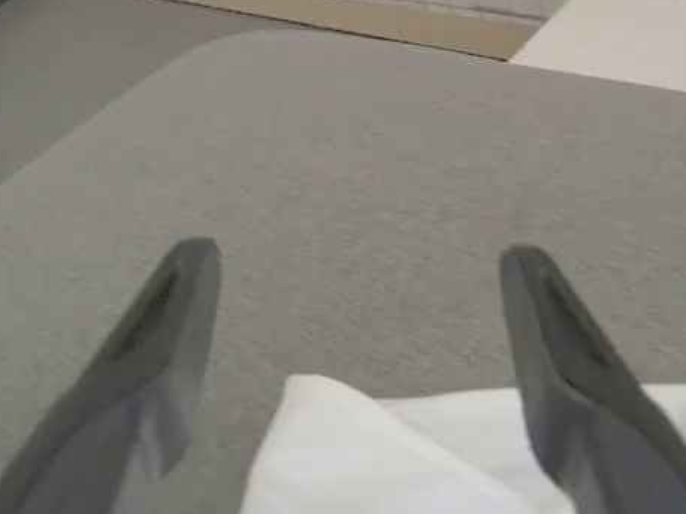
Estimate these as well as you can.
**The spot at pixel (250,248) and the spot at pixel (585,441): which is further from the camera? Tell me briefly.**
The spot at pixel (250,248) is further.

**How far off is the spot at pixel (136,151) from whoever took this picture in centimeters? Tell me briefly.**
About 46.9 cm from the camera.

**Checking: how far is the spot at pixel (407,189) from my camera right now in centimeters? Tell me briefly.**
Somewhere near 36.1 cm.

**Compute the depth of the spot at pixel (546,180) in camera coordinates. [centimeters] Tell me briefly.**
34.2 cm from the camera.

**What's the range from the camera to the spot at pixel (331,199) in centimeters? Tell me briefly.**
It's roughly 37.2 cm from the lens.

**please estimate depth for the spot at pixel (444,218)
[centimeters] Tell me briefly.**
Depth: 34.0 cm.

